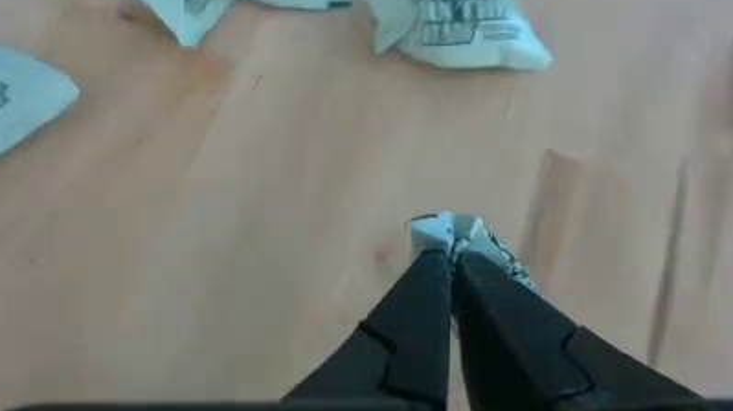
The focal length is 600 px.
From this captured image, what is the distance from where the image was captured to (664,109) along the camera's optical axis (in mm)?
178

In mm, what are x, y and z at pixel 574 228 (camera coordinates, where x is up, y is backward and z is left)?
(-6, -163, -58)

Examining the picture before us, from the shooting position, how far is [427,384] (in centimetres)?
6.3

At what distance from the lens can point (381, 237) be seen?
153mm

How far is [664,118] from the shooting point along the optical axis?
17.7 centimetres

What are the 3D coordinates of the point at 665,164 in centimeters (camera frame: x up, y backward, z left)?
(1.2, -17.4, -9.0)

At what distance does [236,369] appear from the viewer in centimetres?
14.0

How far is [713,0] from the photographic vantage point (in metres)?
0.192

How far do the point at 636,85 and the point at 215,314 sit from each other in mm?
138

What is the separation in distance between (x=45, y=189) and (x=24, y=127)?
1.5 cm

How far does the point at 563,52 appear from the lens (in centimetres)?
17.6

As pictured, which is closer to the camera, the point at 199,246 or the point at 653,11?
the point at 199,246

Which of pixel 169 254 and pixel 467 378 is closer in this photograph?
pixel 467 378

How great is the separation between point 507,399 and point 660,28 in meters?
0.159

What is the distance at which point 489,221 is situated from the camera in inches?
6.28

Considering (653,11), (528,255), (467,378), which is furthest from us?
(653,11)

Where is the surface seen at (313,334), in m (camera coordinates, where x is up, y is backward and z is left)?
(-0.031, -0.145, 0.012)

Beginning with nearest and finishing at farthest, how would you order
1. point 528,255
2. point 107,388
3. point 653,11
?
point 107,388 < point 528,255 < point 653,11

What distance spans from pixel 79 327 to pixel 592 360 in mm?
113

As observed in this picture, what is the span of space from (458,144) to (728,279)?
90mm

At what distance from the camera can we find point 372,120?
16.0cm

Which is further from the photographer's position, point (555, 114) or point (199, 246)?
point (555, 114)

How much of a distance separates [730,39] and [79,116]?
0.648 feet
